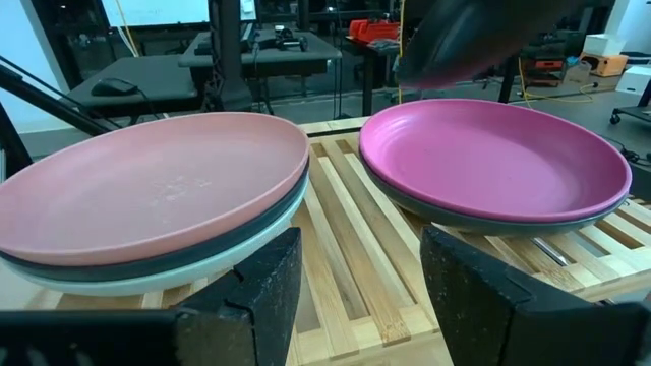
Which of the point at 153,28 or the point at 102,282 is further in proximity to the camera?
the point at 153,28

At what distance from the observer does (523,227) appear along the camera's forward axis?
0.19m

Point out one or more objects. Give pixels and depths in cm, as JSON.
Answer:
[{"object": "pale mint plate", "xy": [153, 282], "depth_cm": 16.1}, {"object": "dark teal-grey plate", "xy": [255, 225], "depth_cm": 18.0}]

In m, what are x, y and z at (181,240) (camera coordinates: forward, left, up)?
(0.155, 0.071, -0.027)

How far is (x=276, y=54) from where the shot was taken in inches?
37.28

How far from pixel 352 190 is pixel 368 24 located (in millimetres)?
2674

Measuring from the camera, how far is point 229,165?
276mm

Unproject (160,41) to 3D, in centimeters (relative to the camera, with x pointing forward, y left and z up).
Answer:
(279.8, 147.3, 121.3)

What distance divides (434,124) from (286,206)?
8.11 inches

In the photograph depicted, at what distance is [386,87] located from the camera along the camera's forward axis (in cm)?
337.1

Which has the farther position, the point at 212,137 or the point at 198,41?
the point at 198,41

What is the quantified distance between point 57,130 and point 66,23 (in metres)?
0.96

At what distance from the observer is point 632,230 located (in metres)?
0.23

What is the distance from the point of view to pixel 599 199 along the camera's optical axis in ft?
0.69

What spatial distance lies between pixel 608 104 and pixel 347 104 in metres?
2.68

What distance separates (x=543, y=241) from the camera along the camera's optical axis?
0.719 ft

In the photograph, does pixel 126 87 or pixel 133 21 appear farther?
pixel 133 21

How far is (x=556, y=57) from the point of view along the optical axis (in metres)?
3.55
